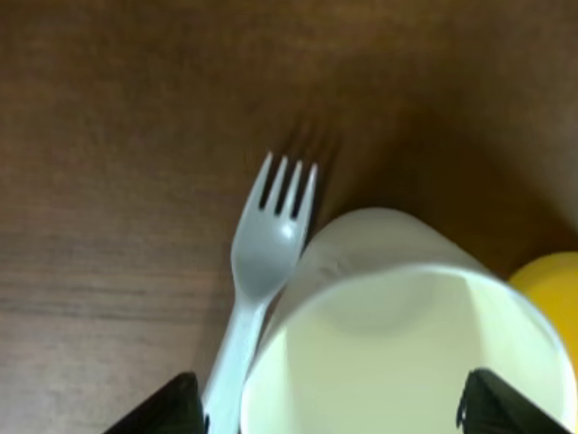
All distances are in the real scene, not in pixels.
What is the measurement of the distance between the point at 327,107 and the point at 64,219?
109 millimetres

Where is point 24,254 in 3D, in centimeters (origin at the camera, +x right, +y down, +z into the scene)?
(-10.3, 1.5, 19.9)

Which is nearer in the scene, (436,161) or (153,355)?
(436,161)

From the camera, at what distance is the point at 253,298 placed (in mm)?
186

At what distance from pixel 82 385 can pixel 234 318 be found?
7.8cm

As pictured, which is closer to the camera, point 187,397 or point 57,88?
point 187,397

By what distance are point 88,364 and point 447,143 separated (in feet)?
0.57

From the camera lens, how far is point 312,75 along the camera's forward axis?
17.0cm

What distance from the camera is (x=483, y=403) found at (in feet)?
0.26

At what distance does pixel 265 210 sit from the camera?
0.592 ft

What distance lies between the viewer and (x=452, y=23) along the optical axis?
16.0cm

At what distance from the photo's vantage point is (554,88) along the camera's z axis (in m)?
0.16

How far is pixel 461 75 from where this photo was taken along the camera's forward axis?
164 mm

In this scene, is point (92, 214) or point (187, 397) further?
point (92, 214)

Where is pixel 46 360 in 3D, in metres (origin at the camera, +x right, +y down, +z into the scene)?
(-0.101, 0.061, 0.213)

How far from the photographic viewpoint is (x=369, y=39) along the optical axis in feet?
0.54

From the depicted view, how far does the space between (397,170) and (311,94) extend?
0.136 ft
